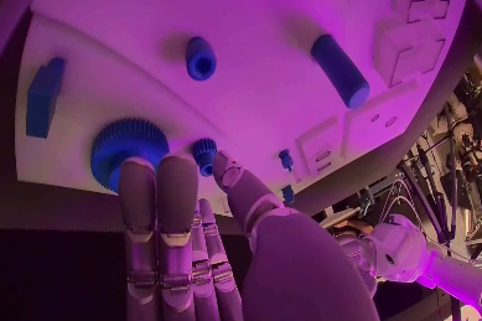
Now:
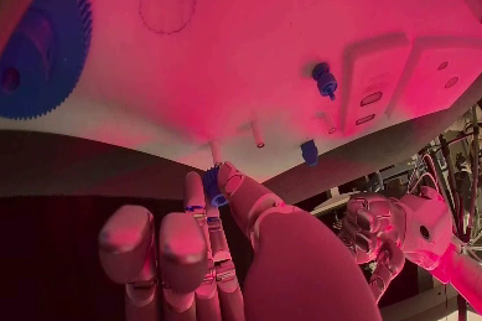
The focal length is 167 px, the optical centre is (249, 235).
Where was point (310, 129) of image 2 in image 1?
[286, 179]
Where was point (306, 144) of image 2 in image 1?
[285, 188]
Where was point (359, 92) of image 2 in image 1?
[313, 156]
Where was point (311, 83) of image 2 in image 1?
[278, 161]
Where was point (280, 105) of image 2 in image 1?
[262, 174]
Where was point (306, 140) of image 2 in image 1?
[285, 186]
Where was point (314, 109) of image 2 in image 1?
[285, 170]
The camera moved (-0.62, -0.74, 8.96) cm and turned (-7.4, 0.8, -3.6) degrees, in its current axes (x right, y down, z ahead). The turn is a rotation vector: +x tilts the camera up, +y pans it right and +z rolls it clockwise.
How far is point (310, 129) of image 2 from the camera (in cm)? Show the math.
Same point in image 1: (286, 179)
Lens distortion: too large to triangulate
Depth by eye ≈ 16.4 cm
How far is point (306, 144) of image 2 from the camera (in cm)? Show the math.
Same point in image 1: (285, 188)
Lens distortion: too large to triangulate
Depth by eye ≈ 18.8 cm
